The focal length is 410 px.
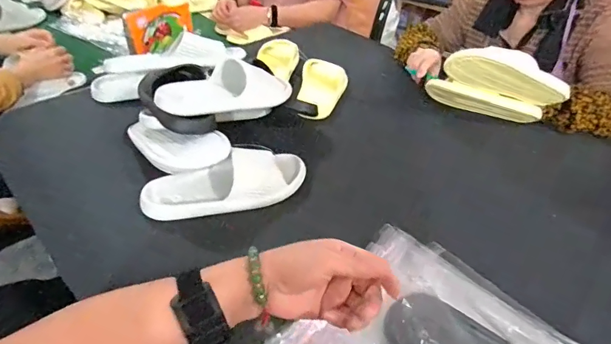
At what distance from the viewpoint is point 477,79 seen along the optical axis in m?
0.80

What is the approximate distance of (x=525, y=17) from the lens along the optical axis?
1.01m

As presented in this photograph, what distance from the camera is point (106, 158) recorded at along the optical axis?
891mm

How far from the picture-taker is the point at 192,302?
35.1cm

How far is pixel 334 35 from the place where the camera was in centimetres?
135.8

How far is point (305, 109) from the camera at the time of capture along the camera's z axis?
2.658 feet

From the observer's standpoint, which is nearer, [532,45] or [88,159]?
[88,159]

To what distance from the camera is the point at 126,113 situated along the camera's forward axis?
2.892 ft

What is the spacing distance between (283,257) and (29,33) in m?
1.18

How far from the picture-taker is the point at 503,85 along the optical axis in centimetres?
80.8

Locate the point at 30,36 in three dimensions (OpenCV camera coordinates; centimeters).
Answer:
(-77.6, -38.1, 114.4)

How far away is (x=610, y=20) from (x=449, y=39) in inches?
15.33

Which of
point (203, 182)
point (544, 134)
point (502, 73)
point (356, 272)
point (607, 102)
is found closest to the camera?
point (356, 272)

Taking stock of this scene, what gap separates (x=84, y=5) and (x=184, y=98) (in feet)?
3.66

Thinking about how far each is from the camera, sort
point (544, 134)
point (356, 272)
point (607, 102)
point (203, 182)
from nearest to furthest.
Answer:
point (356, 272)
point (203, 182)
point (607, 102)
point (544, 134)

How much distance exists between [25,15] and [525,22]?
1.52 metres

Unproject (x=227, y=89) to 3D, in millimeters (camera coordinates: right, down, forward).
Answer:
(-135, -143, 702)

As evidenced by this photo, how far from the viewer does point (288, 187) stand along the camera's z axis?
66.6 cm

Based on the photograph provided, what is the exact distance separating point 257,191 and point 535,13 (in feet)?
2.75

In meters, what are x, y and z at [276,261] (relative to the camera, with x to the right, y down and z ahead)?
(-0.026, 0.081, 0.371)

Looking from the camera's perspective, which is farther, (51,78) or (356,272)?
(51,78)

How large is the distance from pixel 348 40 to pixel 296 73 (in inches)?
13.75

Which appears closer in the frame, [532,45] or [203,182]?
[203,182]
